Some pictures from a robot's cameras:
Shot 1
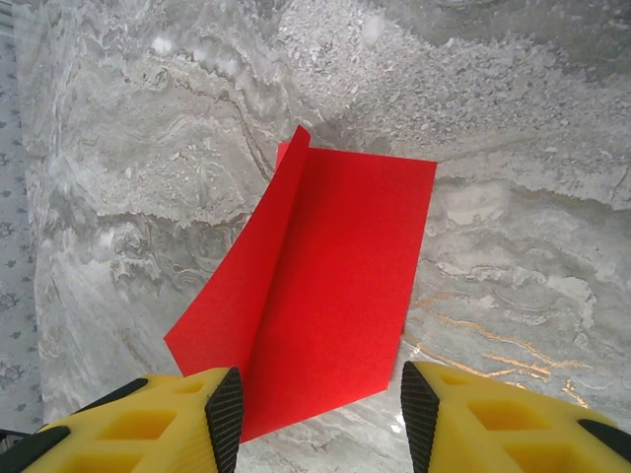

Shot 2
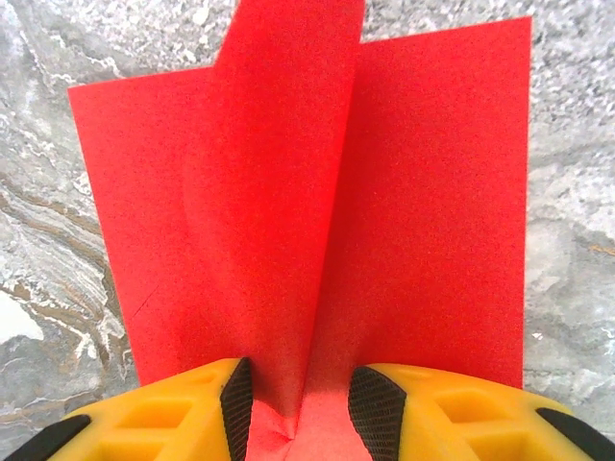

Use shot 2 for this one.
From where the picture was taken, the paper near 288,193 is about seven centimetres away.
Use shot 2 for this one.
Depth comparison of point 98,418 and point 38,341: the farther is point 38,341.
